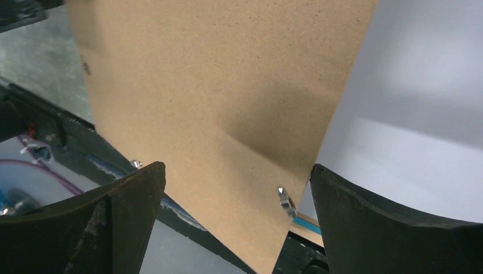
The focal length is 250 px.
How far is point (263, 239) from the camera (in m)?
0.211
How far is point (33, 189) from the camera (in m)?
0.600
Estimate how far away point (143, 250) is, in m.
0.119
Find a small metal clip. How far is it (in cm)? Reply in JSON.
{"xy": [287, 205], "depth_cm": 17.6}
